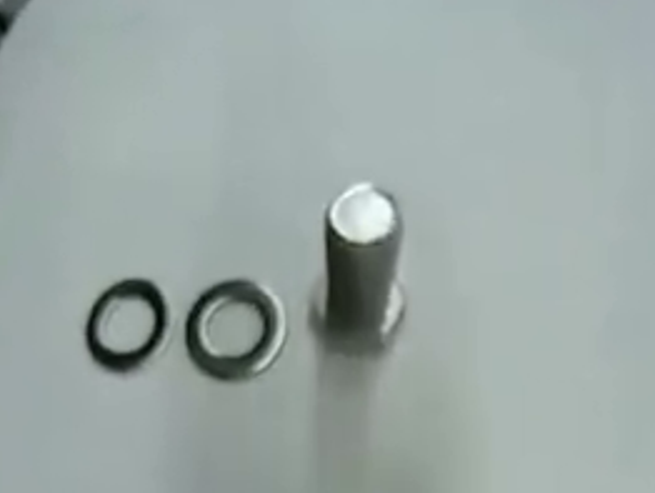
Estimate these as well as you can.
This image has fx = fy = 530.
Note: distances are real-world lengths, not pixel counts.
The vector from pixel x=383, y=254 to pixel x=363, y=451 has a length of 7.1 cm.
In this photo, of pixel x=118, y=13 and pixel x=308, y=436, the more distant one is pixel x=118, y=13.
Of the two, pixel x=346, y=329 and pixel x=383, y=254, the farther is pixel x=346, y=329.
Of pixel x=371, y=486 and pixel x=213, y=269, the lower depth value goes to pixel x=371, y=486.
